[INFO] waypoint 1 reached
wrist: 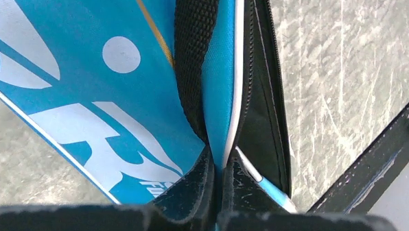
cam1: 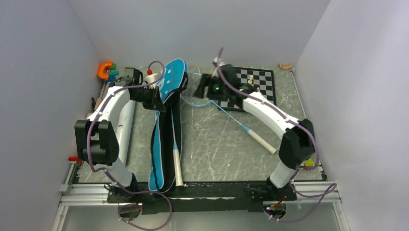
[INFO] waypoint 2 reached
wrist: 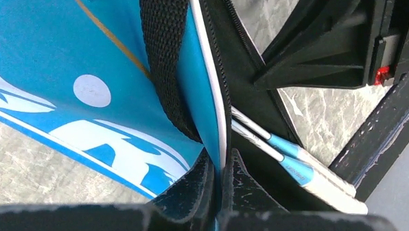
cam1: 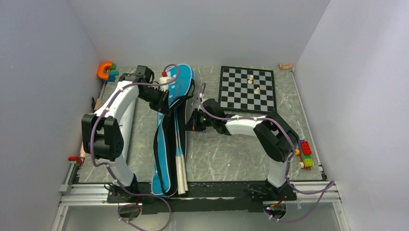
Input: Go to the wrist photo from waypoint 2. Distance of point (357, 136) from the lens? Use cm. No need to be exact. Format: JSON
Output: {"result_cm": 41}
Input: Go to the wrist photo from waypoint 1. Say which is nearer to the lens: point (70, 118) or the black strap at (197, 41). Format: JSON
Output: {"result": "black strap at (197, 41)"}
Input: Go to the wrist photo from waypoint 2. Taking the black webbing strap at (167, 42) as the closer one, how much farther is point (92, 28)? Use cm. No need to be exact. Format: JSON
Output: {"result_cm": 10}
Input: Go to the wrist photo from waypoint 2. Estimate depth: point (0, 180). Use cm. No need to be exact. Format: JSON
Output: {"result_cm": 24}
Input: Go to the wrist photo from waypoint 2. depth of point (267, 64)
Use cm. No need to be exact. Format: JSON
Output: {"result_cm": 22}
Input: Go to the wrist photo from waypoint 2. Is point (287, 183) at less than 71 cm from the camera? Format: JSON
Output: {"result": true}
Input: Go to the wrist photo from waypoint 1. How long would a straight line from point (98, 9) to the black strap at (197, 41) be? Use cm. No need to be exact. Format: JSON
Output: {"result_cm": 14}
